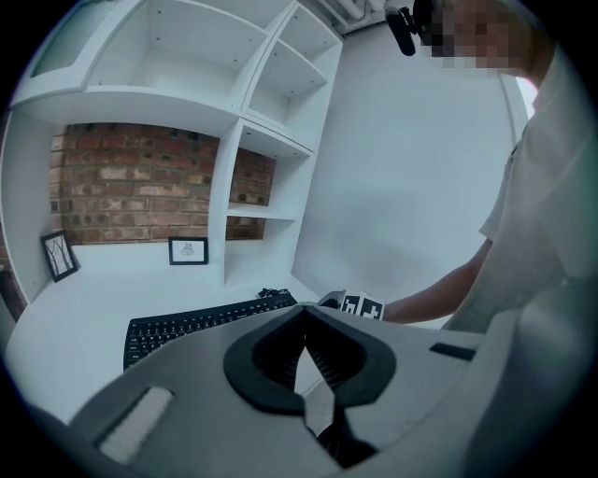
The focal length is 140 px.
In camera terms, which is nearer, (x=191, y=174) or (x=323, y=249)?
(x=191, y=174)

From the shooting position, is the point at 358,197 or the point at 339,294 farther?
the point at 358,197

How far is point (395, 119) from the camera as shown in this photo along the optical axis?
0.493 m

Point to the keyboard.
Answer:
[197, 328]

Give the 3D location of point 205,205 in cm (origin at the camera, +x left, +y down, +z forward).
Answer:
(43.3, -14.1, 55.0)

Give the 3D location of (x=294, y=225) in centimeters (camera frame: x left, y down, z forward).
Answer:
(3.1, -4.7, 55.8)

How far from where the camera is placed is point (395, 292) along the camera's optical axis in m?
0.555

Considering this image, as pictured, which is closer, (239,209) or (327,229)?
(239,209)

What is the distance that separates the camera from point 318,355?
8.6cm

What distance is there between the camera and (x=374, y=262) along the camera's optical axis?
2.055 ft

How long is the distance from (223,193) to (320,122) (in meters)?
0.439

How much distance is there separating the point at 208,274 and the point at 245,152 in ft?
1.827

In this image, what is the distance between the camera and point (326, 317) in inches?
3.34

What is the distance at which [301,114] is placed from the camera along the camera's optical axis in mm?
503

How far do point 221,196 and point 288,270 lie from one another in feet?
1.322

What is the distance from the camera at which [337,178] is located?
72.8 cm

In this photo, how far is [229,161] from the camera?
1.046ft

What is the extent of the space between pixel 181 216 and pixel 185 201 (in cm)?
6.6
